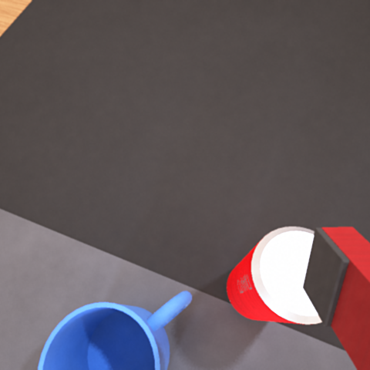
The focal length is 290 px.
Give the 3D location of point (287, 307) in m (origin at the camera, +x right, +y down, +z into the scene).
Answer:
(0.054, 0.065, 0.159)

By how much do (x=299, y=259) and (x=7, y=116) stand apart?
0.391 meters

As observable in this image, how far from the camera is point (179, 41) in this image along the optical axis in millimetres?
427

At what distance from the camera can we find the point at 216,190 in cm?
33.2

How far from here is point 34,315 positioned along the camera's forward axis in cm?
28.1

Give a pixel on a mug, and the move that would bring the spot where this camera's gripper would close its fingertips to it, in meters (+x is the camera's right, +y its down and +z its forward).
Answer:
[112,338], offset (-0.053, 0.117, 0.174)

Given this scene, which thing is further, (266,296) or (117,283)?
(117,283)

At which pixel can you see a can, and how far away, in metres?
[275, 279], 0.165 metres

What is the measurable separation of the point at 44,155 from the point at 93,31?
0.217 meters

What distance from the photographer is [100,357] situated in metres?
0.263

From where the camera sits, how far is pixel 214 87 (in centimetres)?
39.1

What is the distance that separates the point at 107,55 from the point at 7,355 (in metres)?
0.385

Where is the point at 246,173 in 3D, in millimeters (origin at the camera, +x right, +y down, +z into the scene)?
(69, -13, 340)

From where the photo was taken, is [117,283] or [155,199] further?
[155,199]

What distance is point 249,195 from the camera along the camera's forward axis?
1.080 ft

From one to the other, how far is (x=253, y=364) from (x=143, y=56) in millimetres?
393

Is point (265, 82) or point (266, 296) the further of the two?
point (265, 82)

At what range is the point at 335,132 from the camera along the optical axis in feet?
1.181

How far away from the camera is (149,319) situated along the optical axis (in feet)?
0.677
